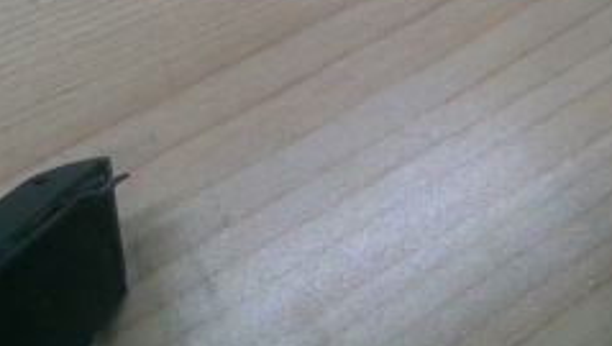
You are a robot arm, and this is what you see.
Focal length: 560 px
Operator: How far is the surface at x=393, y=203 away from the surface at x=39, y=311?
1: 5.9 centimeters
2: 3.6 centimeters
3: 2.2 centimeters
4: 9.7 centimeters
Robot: 1
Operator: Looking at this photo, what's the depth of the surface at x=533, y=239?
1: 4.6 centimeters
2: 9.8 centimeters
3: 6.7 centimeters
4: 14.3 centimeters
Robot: 2
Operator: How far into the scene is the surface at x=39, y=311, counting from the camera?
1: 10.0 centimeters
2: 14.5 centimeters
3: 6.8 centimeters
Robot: 3
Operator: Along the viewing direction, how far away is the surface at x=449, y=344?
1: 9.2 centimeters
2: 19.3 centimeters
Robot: 1
